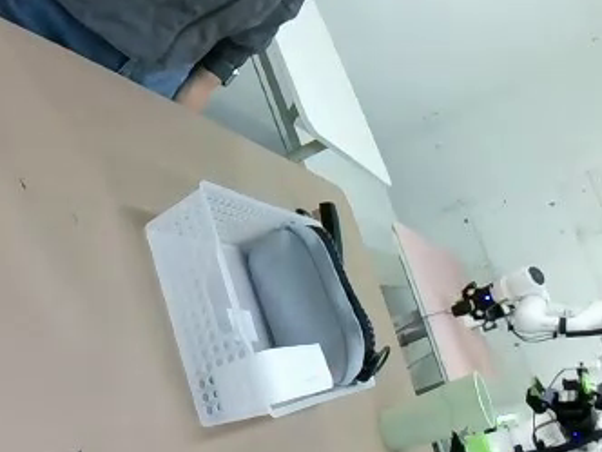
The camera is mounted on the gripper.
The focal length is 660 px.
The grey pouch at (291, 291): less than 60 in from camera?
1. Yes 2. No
1. Yes

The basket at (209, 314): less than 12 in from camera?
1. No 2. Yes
1. No

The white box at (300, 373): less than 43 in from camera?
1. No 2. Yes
2. Yes

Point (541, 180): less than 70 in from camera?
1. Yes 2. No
2. No

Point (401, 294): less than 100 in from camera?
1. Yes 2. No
1. Yes

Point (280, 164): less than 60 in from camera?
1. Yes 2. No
1. Yes

